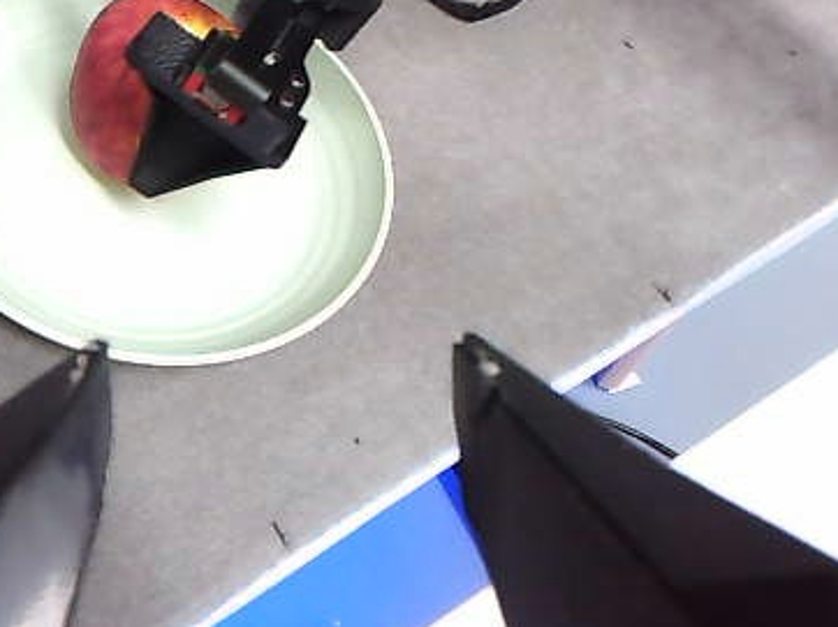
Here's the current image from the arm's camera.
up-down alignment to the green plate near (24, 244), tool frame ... 4 inches down
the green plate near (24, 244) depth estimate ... 16 inches
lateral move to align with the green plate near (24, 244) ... 4 inches left
